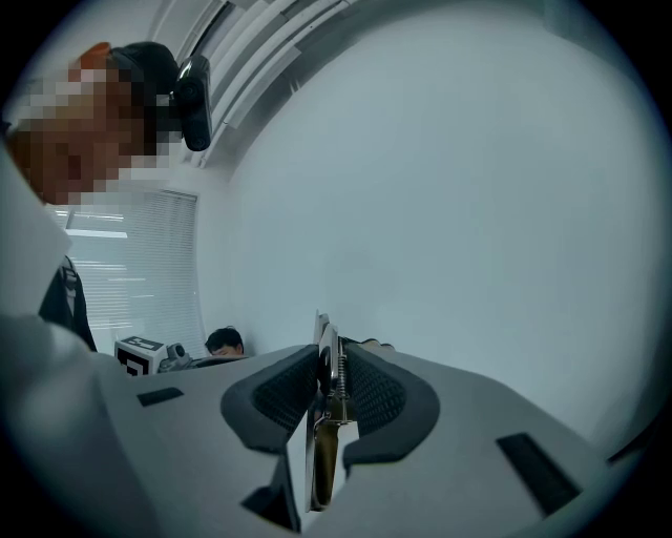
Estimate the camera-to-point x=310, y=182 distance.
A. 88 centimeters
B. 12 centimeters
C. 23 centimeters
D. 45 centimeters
D
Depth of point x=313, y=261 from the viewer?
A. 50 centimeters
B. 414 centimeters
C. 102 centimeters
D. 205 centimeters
A
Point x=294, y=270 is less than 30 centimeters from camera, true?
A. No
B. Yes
A
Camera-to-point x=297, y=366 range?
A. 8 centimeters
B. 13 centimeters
A
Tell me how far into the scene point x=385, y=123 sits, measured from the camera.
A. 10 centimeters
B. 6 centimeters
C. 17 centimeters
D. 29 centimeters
D
